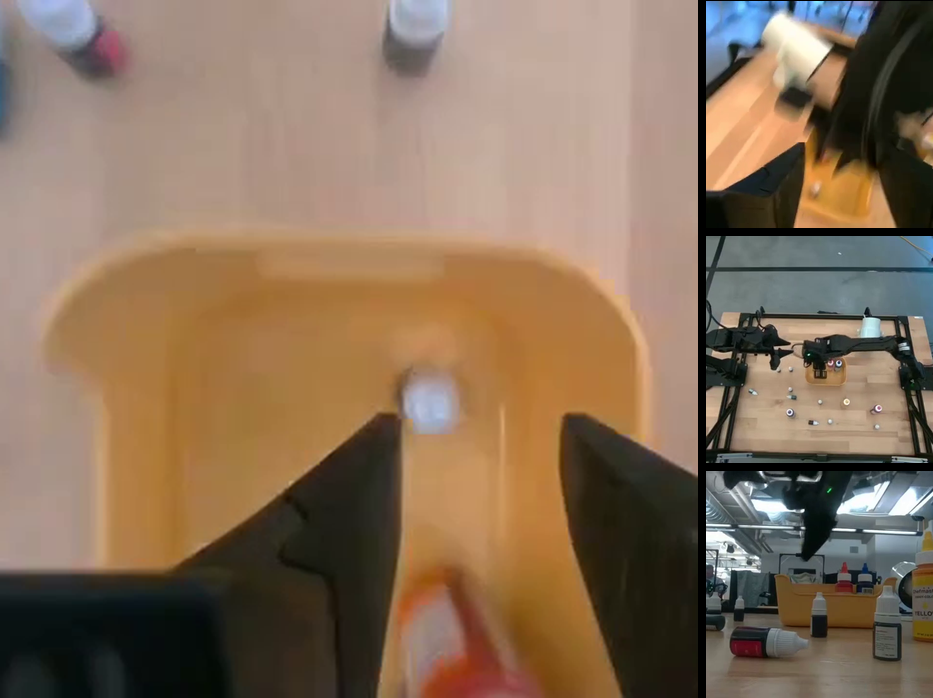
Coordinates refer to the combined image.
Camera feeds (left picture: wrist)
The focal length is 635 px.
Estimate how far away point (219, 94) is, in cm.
22.5
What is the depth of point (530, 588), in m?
0.225
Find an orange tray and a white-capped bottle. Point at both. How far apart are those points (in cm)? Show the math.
Orange tray: pixel (138, 330), depth ≈ 17.2 cm
White-capped bottle: pixel (427, 401), depth ≈ 19.5 cm
Difference in the image plane ≈ 8.2 cm
Depth difference = 19.5 − 17.2 = 2.3 cm
Total distance = √(difference in the image plane² + depth difference²) = √(8.2² + 2.3²) = 8.5 cm
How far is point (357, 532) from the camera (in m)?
0.075
